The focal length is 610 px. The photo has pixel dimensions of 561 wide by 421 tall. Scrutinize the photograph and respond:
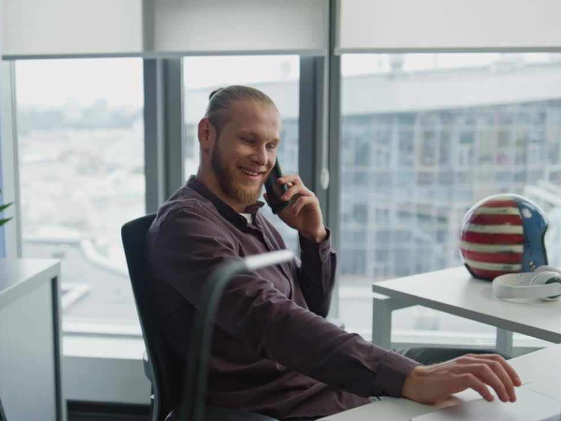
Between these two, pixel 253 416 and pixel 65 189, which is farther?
pixel 65 189

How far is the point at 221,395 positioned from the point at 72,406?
1742 millimetres

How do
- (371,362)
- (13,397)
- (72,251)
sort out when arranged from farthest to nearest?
(72,251)
(13,397)
(371,362)

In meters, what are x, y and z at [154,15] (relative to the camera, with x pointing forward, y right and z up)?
(2.69, -0.56, 0.87)

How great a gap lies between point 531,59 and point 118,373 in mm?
2370

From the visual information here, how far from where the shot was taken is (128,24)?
8.84 ft

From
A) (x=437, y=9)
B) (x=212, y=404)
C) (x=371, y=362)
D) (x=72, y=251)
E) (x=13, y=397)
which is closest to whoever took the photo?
(x=371, y=362)

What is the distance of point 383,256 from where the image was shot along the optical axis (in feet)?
9.99

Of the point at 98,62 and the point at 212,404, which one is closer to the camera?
the point at 212,404

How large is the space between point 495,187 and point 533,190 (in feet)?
0.61

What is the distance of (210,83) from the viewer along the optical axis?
9.52 feet

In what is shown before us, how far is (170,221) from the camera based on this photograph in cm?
139

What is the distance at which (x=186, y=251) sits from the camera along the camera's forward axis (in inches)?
52.5

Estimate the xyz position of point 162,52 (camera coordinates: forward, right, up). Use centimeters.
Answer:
(267, -52, 70)

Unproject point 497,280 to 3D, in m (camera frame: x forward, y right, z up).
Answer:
(1.93, 0.67, -0.22)

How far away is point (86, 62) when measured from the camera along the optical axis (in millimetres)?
2915

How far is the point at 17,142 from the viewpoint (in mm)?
2977

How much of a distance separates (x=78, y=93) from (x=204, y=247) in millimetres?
1931

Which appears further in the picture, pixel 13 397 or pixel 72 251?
pixel 72 251

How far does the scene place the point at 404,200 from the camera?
300 centimetres

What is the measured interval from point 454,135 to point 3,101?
2117mm

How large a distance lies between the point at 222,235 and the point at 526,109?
1.99 m

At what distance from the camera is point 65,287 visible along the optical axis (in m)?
3.23
